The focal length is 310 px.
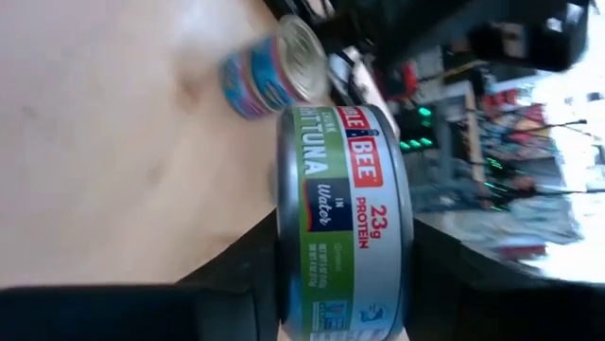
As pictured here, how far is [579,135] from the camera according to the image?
3255mm

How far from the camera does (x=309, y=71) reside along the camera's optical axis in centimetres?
31.6

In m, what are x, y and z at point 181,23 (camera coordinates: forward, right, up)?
(0.296, -0.115, 0.143)

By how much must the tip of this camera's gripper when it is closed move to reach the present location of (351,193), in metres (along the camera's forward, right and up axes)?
(-0.029, 0.002, 0.013)

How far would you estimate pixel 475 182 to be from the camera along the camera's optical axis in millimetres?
3265

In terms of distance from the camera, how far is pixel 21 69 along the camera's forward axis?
0.189 metres

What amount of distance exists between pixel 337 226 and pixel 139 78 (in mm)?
242

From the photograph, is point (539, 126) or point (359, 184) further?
point (539, 126)

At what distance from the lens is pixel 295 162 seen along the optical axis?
0.273ft

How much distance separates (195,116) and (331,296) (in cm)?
25.4

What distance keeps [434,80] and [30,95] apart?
380.9cm

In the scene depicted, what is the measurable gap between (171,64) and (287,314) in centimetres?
26.5

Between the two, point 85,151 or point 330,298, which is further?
point 85,151

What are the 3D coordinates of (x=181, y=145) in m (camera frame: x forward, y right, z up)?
(0.276, -0.108, 0.023)

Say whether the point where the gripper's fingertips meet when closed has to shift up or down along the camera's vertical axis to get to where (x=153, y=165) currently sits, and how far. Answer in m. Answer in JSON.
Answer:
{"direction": "up", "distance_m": 0.024}

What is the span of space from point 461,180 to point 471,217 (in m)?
0.934

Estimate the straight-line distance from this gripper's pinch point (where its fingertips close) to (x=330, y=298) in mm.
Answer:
33

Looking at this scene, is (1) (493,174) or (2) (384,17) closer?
(2) (384,17)

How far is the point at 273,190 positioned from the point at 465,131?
3.555 m

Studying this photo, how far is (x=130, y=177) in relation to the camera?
235 millimetres

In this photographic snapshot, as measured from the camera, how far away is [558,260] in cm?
353.3

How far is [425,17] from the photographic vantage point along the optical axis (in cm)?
14.1

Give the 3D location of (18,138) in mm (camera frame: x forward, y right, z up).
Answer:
(183, -169, 20)

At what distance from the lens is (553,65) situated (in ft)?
0.581

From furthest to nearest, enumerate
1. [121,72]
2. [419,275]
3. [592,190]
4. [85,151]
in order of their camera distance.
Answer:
1. [592,190]
2. [121,72]
3. [85,151]
4. [419,275]

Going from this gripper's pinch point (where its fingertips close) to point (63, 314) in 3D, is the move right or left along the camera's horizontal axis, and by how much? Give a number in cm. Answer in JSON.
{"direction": "left", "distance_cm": 3.9}

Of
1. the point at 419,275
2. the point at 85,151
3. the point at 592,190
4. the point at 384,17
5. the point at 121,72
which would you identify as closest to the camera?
the point at 419,275
